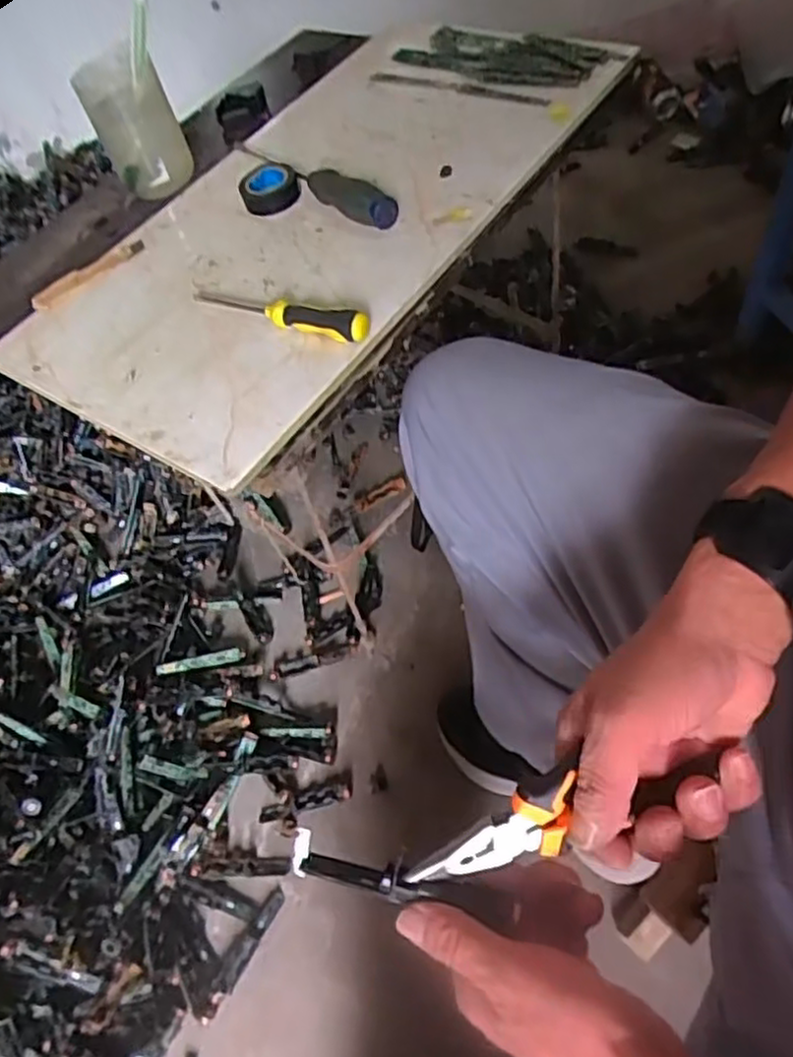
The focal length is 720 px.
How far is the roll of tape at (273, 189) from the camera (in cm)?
64.6
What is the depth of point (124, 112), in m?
0.641
